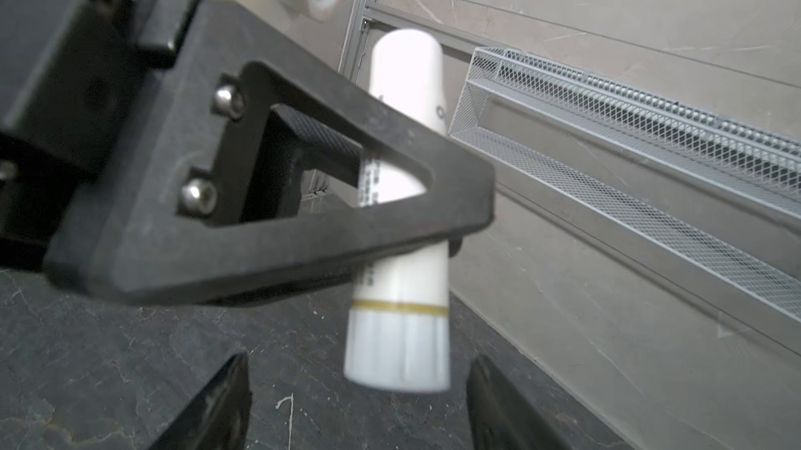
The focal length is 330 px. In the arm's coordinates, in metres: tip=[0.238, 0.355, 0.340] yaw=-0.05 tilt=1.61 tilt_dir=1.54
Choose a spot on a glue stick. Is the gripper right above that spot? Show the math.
Glue stick: pixel (401, 334)
Where the gripper would land: (357, 369)
Offset right in the picture ≈ 0.002 m
Offset up in the picture ≈ -0.012 m, after correcting for the viewing angle (in raw pixels, the point is above the landing spot)
Picture right, in the arm's axes = (cos(yaw), sin(yaw)) = (cos(-0.05), sin(-0.05)) = (0.999, -0.050)
Picture up, in the arm's axes = (-sin(yaw), cos(yaw)) = (0.050, 0.999)
Move = offset right * picture right + offset up * picture up = 0.002 * (0.999, -0.050) + (-0.012) * (0.050, 0.999) = (0.001, -0.012) m
Goal = tip + move = (0.238, 0.355) + (0.001, -0.012) = (0.239, 0.343) m
Distance to move = sqrt(0.001^2 + (-0.012)^2) = 0.012 m
Lined up (within 0.02 m)? 0.012 < 0.02, so yes
